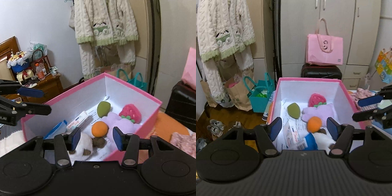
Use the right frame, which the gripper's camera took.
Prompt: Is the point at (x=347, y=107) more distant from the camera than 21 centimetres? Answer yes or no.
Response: Yes.

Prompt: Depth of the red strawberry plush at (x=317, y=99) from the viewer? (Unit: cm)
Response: 36.8 centimetres.

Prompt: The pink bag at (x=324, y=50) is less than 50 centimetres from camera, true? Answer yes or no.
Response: No.

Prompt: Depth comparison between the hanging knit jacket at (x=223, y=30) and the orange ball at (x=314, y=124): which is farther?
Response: The hanging knit jacket.

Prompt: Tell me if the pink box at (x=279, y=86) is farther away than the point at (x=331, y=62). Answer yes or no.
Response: No.

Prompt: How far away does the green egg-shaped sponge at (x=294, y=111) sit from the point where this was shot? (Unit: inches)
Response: 13.9 inches.

